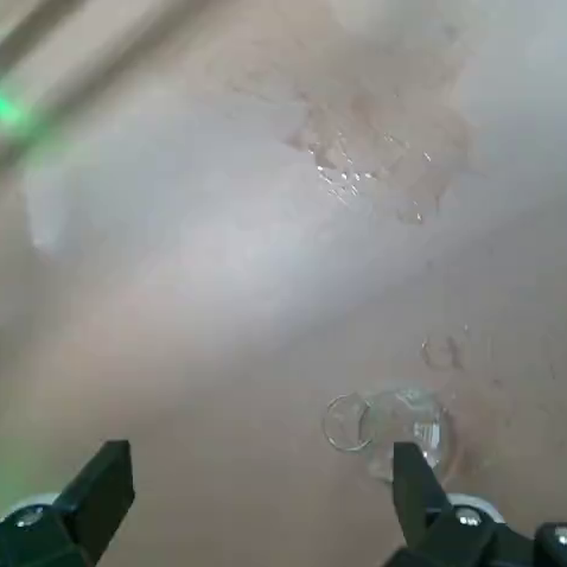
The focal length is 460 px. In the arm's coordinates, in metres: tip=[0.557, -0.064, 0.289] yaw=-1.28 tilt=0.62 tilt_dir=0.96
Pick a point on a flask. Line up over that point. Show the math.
Flask: at (395, 427)
Going straight down, the gripper lands at: (417, 452)
Offset right in the image: about -0.017 m
Offset up in the image: about 0.022 m
Image right, in the arm's axes = (cos(yaw), sin(yaw)) = (cos(-1.28), sin(-1.28)) = (0.287, -0.958)
Image up, in the arm's axes = (-sin(yaw), cos(yaw)) = (0.958, 0.287)
Move = offset right * image right + offset up * image up = -0.017 * (0.287, -0.958) + 0.022 * (0.958, 0.287) = (0.016, 0.023) m
Target = tip + move = (0.557, -0.064) + (0.016, 0.023) = (0.573, -0.041) m
Distance to move = sqrt(0.016^2 + 0.023^2) = 0.028 m
Lined up before the move (within 0.02 m)? 0.028 >= 0.02, so no
